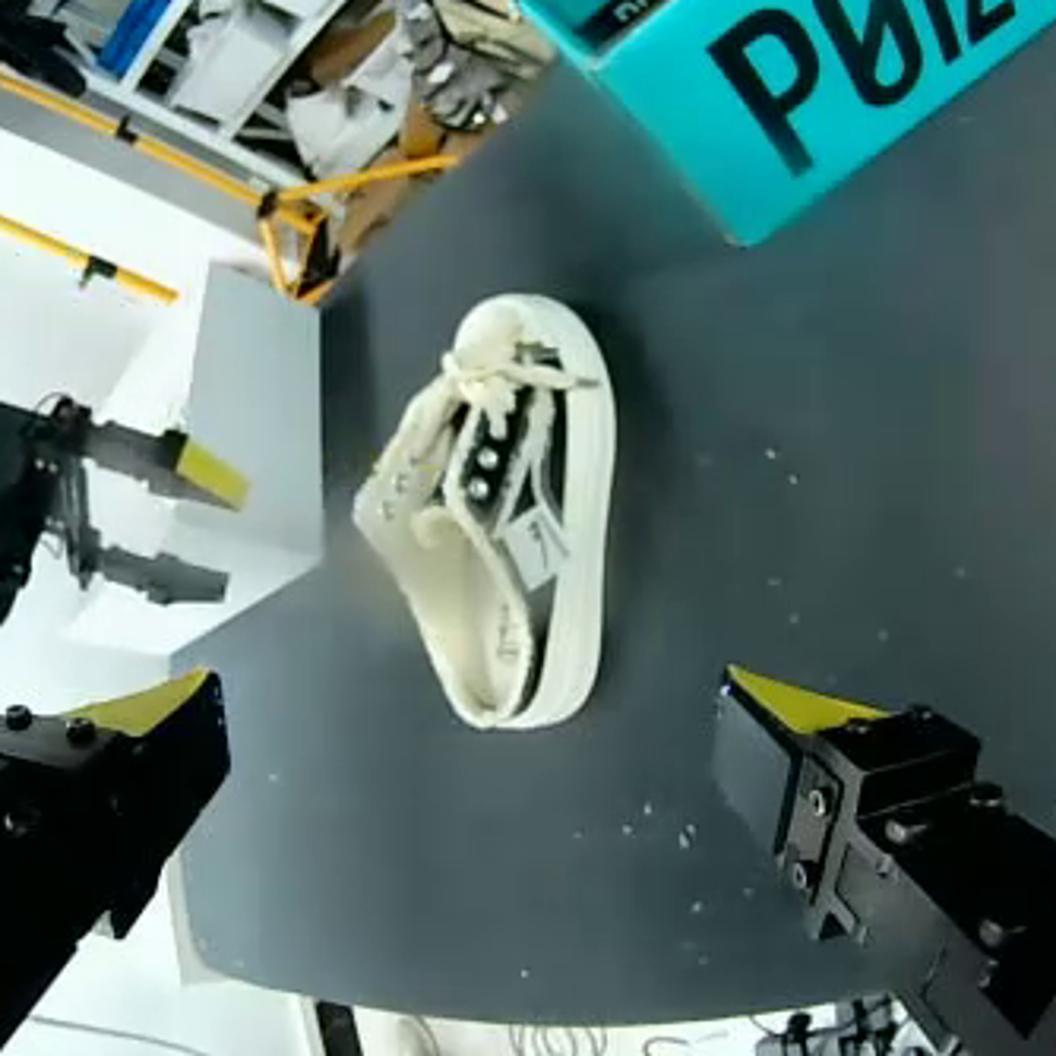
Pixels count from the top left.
**Could you tell me the width of the shoe near (482, 507)? I need it in metres. Answer in JSON.**
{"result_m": 0.136}

**length the shoe near (482, 507) please
I need it in metres. Answer in JSON.**
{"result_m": 0.244}

